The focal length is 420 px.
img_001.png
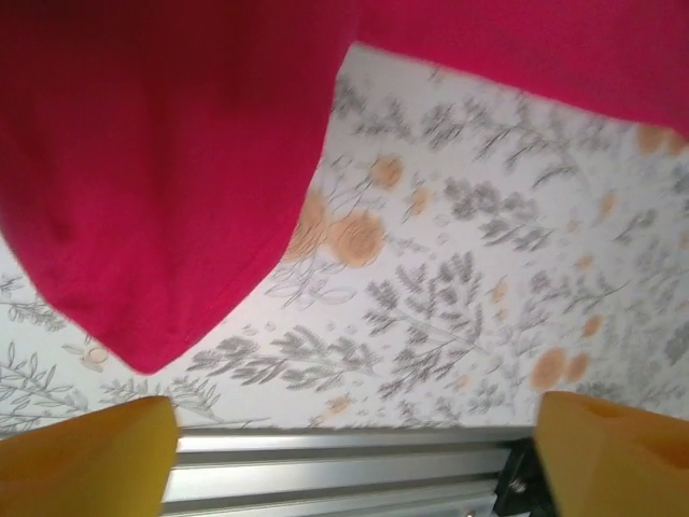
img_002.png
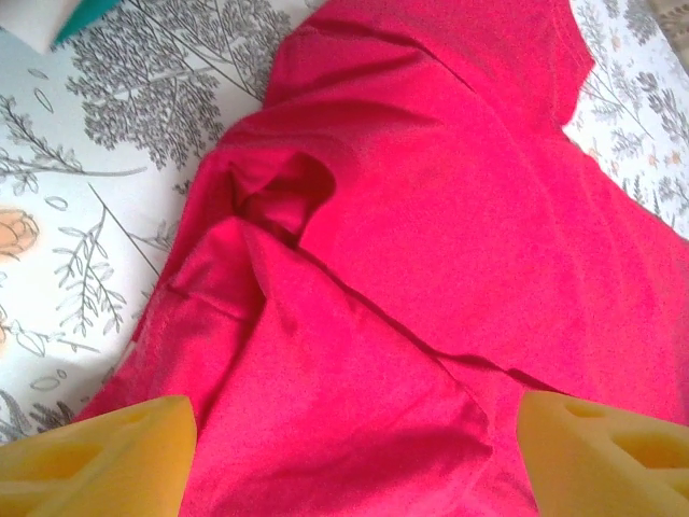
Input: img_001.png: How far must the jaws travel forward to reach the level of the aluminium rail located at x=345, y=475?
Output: 4.4 inches
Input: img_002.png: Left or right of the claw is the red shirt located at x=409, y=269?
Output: right
